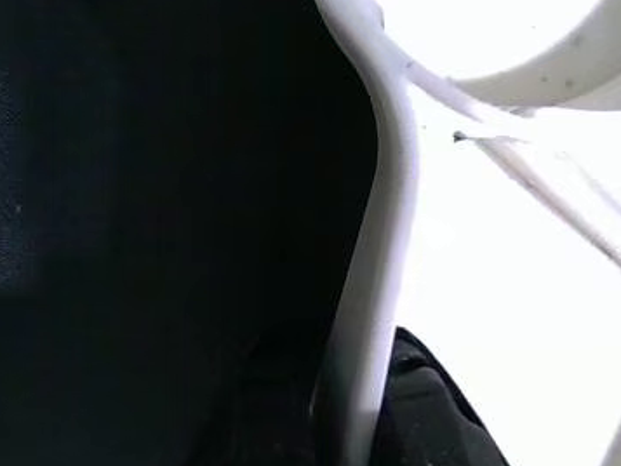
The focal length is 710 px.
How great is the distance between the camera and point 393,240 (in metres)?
0.08

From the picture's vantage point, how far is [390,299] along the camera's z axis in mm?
74

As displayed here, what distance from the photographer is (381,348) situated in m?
0.07

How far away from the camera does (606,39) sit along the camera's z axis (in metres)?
0.12

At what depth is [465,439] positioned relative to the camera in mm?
69

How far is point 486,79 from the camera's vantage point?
11.7 cm

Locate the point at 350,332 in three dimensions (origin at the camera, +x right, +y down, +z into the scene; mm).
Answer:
(4, 11, 76)

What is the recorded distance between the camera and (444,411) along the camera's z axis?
0.07m

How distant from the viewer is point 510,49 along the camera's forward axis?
118 millimetres

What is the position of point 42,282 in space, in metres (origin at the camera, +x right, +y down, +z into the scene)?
(-0.042, 0.008, 0.107)

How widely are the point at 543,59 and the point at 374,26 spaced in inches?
2.42

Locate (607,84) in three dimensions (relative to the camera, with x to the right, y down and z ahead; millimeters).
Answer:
(45, -23, 112)

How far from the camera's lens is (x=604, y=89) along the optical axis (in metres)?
0.11
